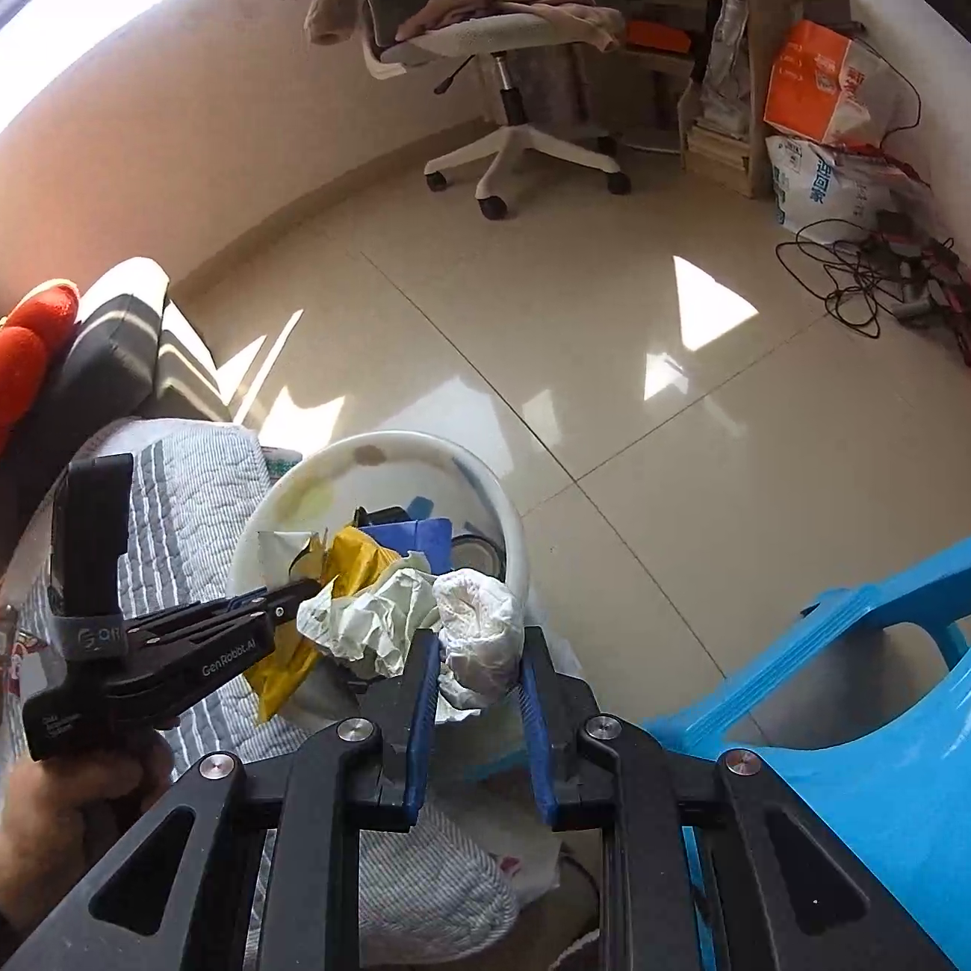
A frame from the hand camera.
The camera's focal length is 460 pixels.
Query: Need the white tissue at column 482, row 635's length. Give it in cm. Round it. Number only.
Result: 4
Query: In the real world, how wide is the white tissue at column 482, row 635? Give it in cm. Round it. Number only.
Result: 2
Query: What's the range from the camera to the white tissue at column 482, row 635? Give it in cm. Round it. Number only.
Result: 11
